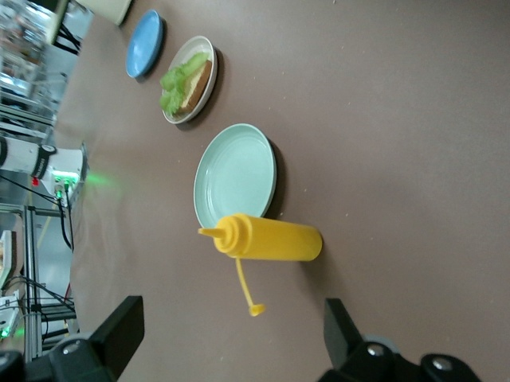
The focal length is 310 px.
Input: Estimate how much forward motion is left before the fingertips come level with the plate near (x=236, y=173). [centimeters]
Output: 38.3 centimeters.
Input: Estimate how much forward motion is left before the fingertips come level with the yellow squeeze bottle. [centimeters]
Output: 14.3 centimeters.
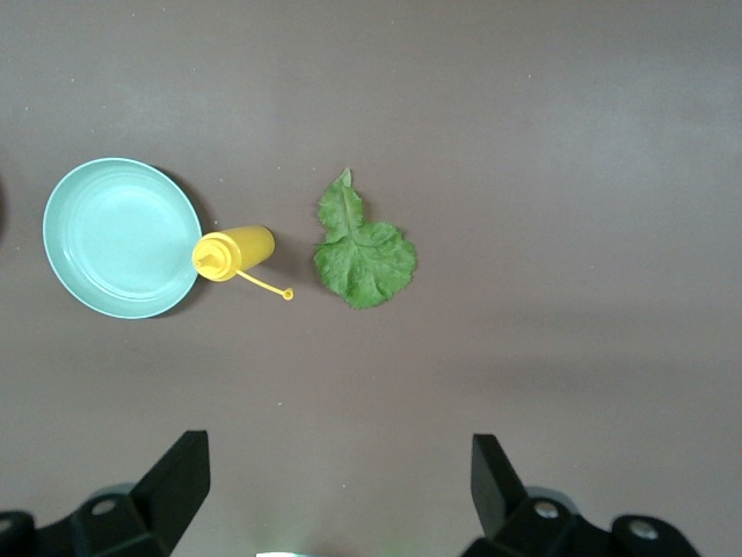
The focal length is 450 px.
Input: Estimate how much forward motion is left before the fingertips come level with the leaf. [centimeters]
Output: 40.6 centimeters.
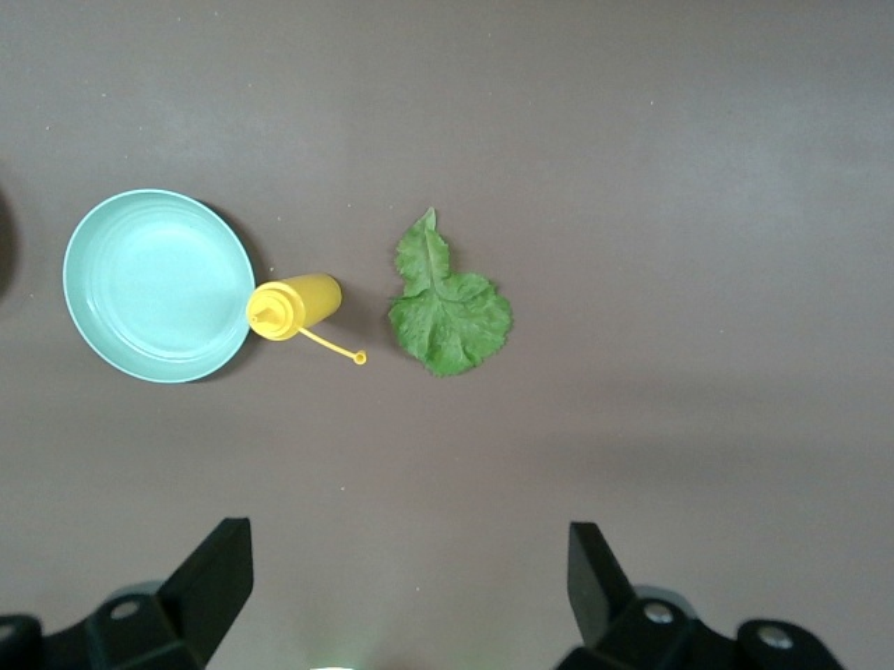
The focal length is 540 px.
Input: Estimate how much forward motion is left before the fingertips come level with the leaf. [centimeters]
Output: 40.7 centimeters.
